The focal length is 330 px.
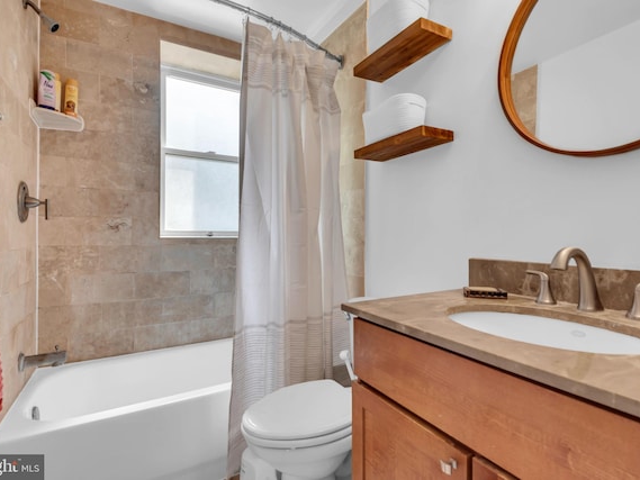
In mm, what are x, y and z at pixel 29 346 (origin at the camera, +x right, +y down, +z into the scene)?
(-1475, 544, 1716)

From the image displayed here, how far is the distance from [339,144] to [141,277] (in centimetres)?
148

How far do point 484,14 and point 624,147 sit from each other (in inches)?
27.3

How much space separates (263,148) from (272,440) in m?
1.18

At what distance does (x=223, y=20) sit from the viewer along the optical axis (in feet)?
7.07

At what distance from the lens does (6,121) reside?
1.37 metres

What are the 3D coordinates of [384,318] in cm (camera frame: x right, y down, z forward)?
(15, 18, 76)

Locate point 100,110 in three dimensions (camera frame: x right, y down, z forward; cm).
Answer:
(-130, -77, 199)

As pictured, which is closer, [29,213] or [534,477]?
[534,477]

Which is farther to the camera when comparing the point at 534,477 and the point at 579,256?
the point at 579,256

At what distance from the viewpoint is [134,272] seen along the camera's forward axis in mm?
2091

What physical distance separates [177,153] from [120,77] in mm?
524

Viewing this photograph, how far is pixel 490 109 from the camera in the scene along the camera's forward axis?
115 cm

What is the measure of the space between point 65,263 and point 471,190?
2150mm

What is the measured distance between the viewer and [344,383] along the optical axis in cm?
188

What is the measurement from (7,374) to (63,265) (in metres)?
0.71

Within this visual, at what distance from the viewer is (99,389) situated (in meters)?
1.91

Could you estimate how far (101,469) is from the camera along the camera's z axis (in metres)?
1.31

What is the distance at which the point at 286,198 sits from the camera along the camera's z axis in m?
1.61

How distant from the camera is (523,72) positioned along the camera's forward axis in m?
1.05

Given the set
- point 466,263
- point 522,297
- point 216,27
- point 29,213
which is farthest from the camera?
point 216,27

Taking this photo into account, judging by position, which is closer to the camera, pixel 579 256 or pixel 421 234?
pixel 579 256

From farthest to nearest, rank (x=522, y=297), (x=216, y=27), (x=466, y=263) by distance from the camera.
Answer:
(x=216, y=27)
(x=466, y=263)
(x=522, y=297)
